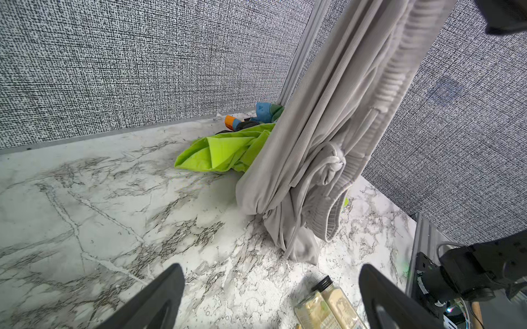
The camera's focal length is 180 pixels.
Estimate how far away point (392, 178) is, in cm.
72.7
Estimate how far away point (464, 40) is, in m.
0.51
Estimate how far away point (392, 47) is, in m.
0.16
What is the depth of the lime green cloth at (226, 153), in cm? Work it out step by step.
Physical span ≈ 6.3 cm
Edge pixels: (222, 133), (230, 168)
Span in pixels = √((230 - 222)² + (168 - 133)²) = 36 px
Depth = focal length × physical span / span in pixels = 180 × 6.3 / 36 = 31.5 cm
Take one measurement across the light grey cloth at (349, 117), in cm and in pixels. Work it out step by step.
Physical span ≈ 10.2 cm
Edge pixels: (296, 90), (382, 134)
Span in pixels = √((382 - 296)² + (134 - 90)²) = 97 px
